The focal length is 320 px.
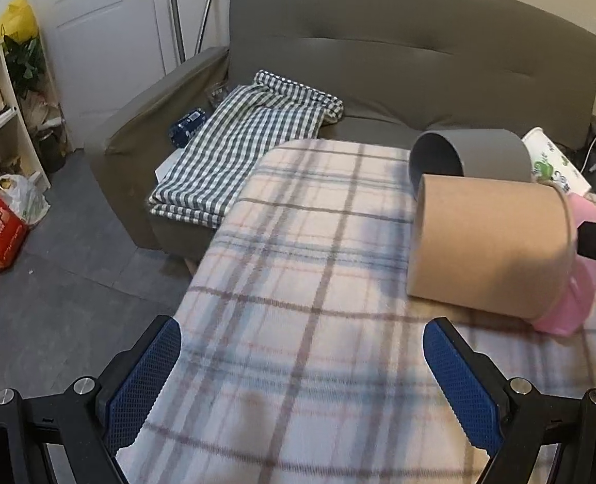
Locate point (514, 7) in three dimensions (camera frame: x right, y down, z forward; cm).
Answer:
(58.1, -62.0, 52.1)

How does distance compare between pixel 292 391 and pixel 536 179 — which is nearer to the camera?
pixel 292 391

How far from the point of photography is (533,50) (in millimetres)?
572

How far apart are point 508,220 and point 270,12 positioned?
2.909 feet

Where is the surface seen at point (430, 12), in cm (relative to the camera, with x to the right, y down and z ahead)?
(34.4, -59.6, 61.5)

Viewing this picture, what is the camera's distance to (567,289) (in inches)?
5.24

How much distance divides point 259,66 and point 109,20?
774mm

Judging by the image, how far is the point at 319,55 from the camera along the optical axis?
0.763 meters

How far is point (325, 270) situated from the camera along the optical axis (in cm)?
20.9

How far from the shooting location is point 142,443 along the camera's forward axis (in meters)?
0.126

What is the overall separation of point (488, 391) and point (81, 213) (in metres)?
1.360

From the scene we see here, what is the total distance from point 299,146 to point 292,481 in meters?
0.296

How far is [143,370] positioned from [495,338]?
19.1 cm

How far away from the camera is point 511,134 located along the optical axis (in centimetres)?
22.5

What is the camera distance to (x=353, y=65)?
2.490ft

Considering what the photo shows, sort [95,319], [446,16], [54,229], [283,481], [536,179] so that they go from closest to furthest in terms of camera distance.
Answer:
[283,481] → [536,179] → [446,16] → [95,319] → [54,229]

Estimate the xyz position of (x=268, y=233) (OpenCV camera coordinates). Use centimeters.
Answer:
(-2.2, -0.6, 23.3)

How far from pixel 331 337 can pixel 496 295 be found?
0.095m

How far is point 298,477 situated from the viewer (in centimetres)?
11.9

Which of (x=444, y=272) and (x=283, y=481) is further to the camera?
(x=444, y=272)

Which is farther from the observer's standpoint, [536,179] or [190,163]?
[190,163]

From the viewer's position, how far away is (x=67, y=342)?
682 millimetres

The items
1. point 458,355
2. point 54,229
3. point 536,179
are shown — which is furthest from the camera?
point 54,229
